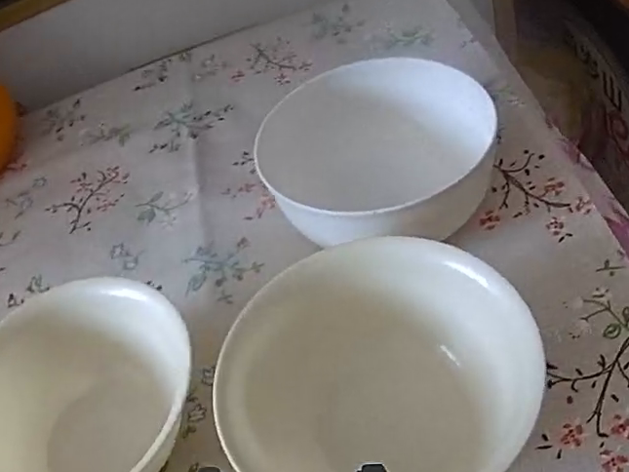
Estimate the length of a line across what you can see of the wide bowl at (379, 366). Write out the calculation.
True size ≈ 11.6 cm
Opposite edges: (212, 410), (544, 349)
Size in the image = √((544 - 212)² + (410 - 349)²) = 338 px
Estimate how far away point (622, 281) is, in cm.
27.9
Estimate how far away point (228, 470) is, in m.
0.281
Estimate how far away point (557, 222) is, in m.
0.308
